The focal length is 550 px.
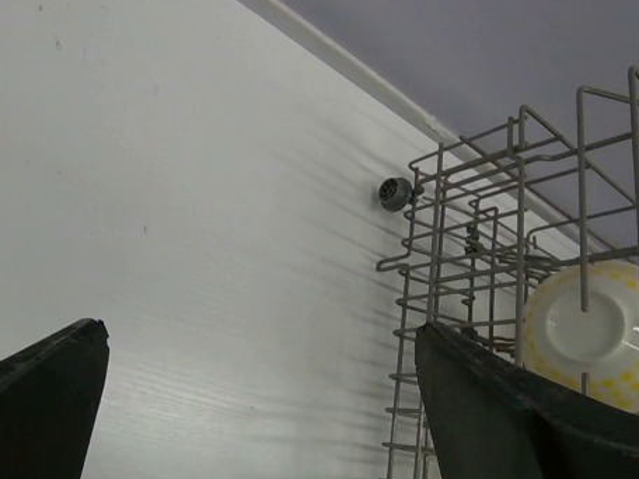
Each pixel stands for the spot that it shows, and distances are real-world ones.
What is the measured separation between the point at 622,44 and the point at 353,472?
47.0cm

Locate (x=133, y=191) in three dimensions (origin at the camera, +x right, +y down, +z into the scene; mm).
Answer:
(-136, -35, 395)

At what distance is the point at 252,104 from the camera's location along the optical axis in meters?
0.489

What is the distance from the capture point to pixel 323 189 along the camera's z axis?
522mm

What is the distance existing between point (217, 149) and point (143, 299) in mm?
143

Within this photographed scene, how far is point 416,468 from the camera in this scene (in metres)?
0.437

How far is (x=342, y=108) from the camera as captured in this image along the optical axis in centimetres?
56.6

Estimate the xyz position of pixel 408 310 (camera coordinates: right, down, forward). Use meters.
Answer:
(0.089, 0.072, 0.560)

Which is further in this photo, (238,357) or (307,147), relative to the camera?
(307,147)

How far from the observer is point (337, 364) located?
0.485m

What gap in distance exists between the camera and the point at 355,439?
0.480m

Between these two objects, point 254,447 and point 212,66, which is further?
point 212,66

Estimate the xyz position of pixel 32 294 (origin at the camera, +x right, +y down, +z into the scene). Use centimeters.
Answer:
(-18.1, 3.5, 33.2)

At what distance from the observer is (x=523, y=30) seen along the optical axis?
0.544m

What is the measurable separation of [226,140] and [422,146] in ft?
0.872

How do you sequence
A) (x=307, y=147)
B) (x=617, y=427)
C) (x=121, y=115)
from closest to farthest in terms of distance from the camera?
1. (x=617, y=427)
2. (x=121, y=115)
3. (x=307, y=147)

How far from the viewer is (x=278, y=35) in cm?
53.0

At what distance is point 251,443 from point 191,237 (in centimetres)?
16.5

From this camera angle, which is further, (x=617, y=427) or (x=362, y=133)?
(x=362, y=133)

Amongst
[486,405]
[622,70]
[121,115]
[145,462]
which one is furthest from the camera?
[622,70]

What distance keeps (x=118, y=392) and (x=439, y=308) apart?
0.351 m

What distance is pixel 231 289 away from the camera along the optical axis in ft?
1.415

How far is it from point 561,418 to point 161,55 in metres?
0.429
